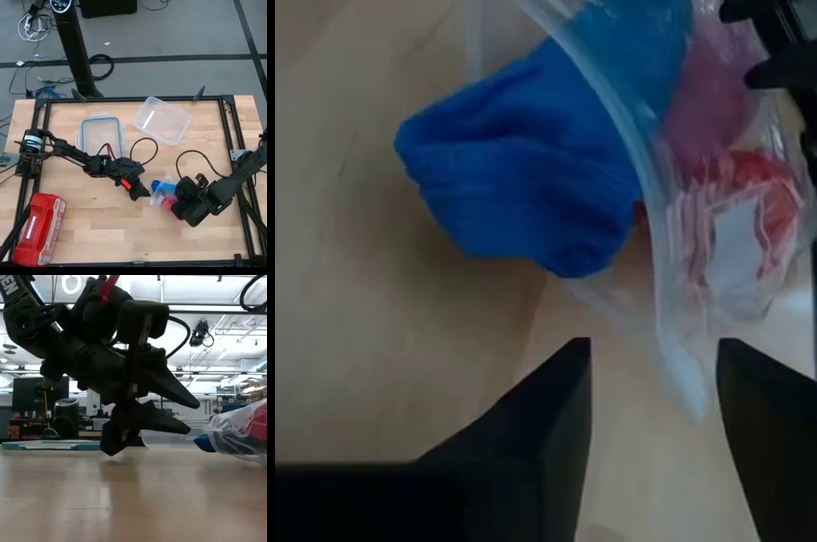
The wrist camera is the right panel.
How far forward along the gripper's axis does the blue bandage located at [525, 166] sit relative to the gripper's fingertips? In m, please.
Something like 0.016 metres.
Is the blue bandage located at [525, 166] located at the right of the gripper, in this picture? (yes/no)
No
